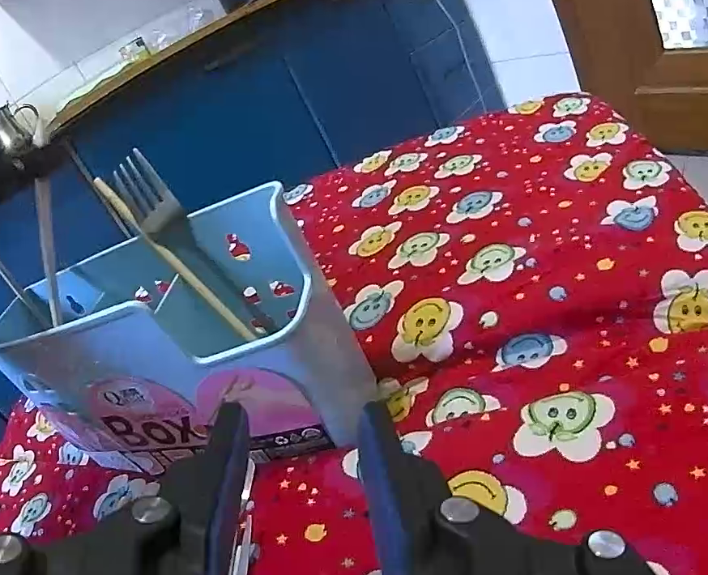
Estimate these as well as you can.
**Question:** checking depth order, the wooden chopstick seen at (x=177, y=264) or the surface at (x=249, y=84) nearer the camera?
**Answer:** wooden chopstick seen at (x=177, y=264)

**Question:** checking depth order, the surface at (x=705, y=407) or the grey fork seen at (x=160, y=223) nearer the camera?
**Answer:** surface at (x=705, y=407)

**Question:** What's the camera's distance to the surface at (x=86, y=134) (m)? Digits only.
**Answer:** 0.704

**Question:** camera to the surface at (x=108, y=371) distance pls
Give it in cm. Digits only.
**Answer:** 19.5

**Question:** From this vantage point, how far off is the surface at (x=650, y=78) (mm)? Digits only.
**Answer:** 1135

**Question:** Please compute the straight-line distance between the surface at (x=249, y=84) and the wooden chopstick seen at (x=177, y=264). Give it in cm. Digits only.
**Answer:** 79.1

